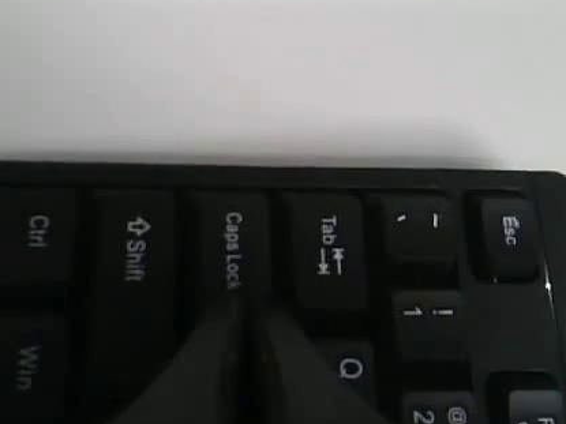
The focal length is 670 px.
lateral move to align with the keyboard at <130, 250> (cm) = left: 2.2
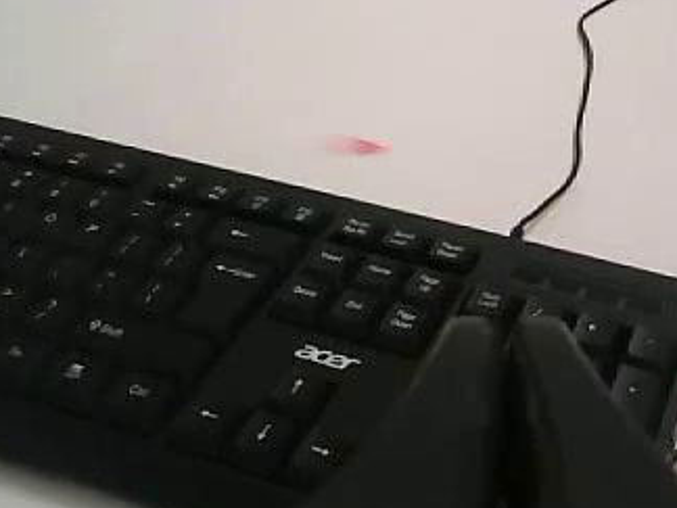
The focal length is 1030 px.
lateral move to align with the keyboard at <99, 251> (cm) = left: 14.1
